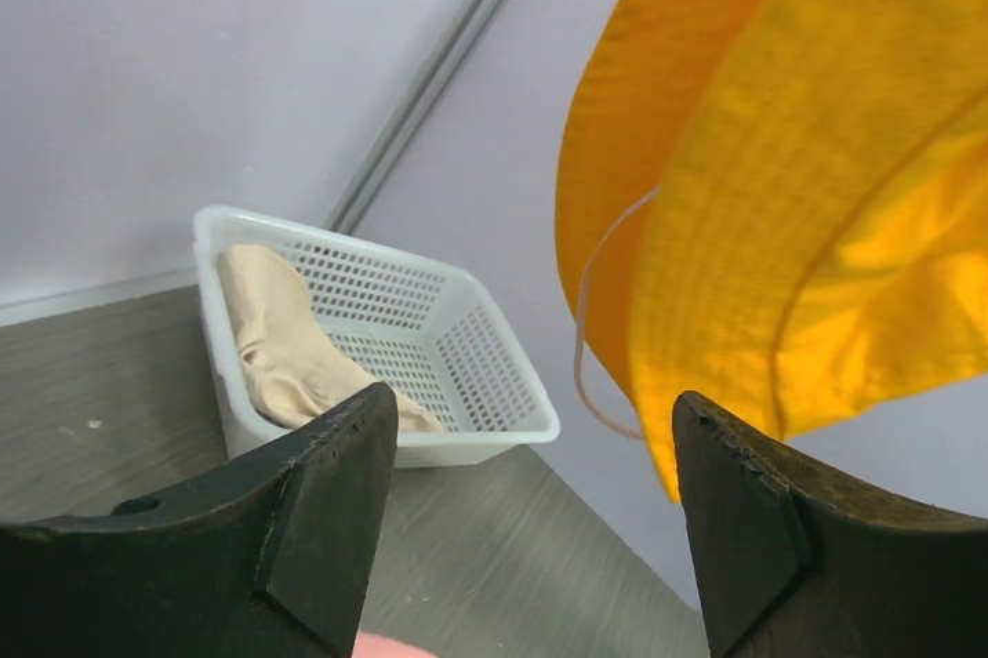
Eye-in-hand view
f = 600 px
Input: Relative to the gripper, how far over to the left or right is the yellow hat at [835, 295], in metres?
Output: right by 0.094
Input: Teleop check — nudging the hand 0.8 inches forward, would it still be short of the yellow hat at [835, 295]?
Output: Yes.
